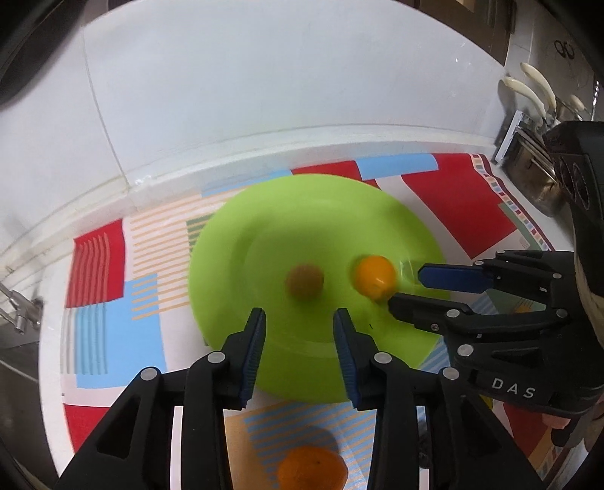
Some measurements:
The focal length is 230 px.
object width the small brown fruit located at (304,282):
2.8 cm.
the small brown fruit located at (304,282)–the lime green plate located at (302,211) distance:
8.8 cm.
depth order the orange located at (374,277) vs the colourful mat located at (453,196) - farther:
The colourful mat.
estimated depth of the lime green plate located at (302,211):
22.7 cm.
